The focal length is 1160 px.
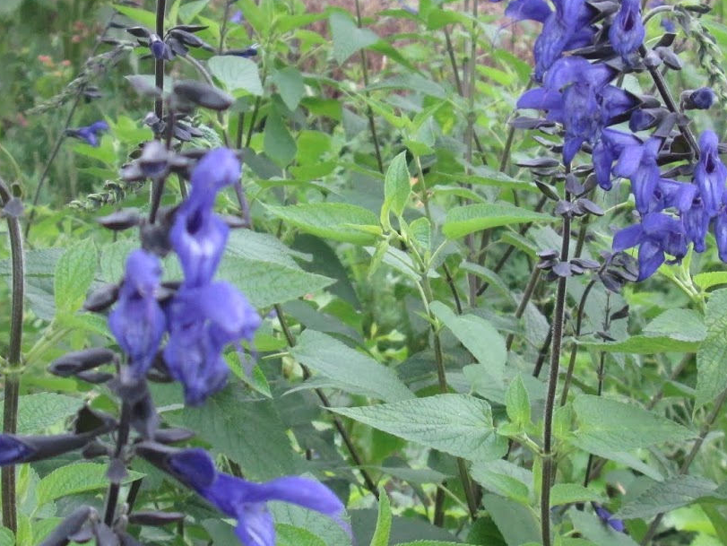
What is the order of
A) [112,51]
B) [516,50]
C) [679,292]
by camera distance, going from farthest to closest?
[516,50] → [679,292] → [112,51]

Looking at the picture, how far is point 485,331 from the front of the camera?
1.37 metres

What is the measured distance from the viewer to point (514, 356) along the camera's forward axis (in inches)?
70.1

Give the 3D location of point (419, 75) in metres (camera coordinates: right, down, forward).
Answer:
(0.11, -0.38, 2.27)

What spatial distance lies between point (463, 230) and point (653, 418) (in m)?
0.32

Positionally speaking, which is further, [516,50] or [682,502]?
[516,50]

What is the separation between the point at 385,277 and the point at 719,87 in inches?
73.9

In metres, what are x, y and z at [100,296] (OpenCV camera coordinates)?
(-0.16, 0.01, 0.73)

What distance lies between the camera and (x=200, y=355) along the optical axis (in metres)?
0.69

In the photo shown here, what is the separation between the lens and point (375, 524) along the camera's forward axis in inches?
61.6

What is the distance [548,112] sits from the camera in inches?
57.1

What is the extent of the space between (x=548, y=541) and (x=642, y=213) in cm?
41

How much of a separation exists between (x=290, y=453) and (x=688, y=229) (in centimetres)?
57

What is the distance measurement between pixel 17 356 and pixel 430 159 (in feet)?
4.68

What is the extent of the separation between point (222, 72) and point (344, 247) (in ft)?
7.07

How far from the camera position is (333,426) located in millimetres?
1981

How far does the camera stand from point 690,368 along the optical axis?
2153mm

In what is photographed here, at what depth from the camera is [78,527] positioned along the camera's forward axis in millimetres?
790

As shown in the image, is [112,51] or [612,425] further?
[112,51]

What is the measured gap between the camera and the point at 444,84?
8.24ft

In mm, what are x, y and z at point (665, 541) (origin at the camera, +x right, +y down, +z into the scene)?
(672, 596, 2548)

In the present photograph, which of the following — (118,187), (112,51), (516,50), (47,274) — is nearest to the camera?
(47,274)

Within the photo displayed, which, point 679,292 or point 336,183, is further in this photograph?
point 679,292
